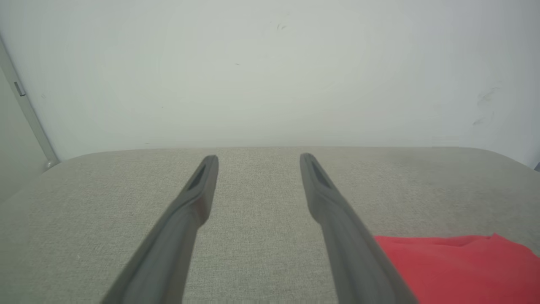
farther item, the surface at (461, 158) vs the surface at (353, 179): The surface at (461, 158)
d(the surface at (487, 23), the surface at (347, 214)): 84.8 centimeters
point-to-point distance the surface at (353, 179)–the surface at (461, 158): 30.6 centimeters
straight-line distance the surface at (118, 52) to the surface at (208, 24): 23.4 centimeters
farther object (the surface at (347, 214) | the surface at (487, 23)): The surface at (487, 23)
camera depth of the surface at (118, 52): 50.0 centimeters
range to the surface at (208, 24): 49.3 centimeters
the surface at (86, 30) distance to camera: 47.0 centimeters
